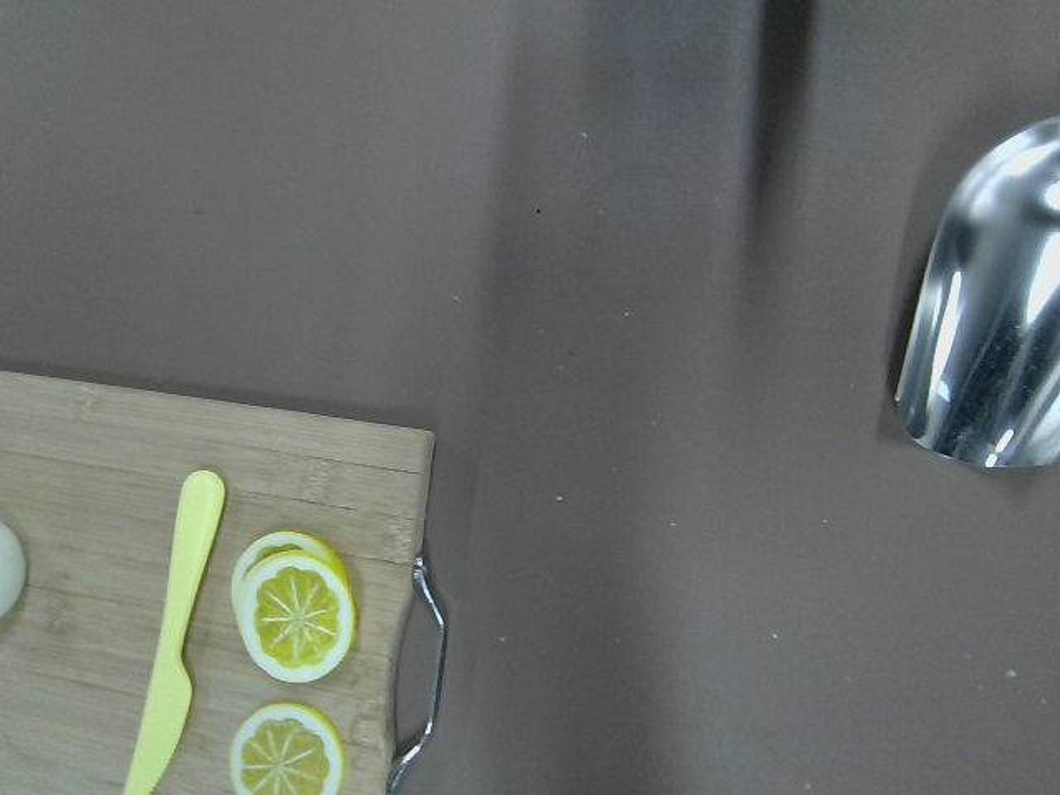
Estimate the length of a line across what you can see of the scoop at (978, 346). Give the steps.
Real size: about 12.8 cm
Opposite edges: (978, 163), (978, 464)
Size in the image = 464 - 163 = 301 px
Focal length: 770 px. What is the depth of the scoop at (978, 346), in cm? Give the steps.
Distance = focal length * real size / size in the image = 770 * 12.8 / 301 = 32.7 cm
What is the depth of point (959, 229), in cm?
31.9
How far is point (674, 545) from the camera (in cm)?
36.6
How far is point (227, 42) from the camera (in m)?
0.412
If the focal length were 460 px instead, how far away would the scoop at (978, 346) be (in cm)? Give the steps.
Distance = focal length * real size / size in the image = 460 * 12.8 / 301 = 19.6 cm
